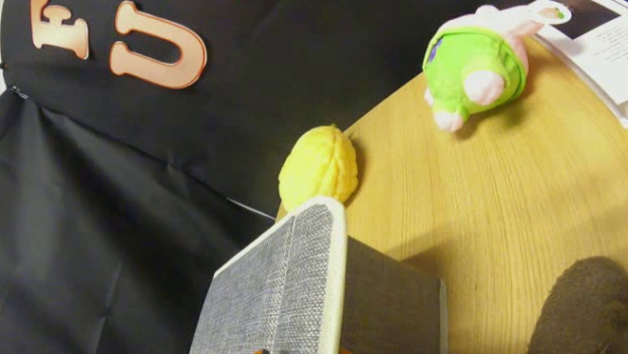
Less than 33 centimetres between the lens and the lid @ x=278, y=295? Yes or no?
Yes

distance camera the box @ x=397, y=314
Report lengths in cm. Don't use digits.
Twenty centimetres

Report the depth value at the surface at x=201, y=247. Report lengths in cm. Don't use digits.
Ninety-six centimetres

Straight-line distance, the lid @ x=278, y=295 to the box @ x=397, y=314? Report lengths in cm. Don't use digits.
Nine centimetres

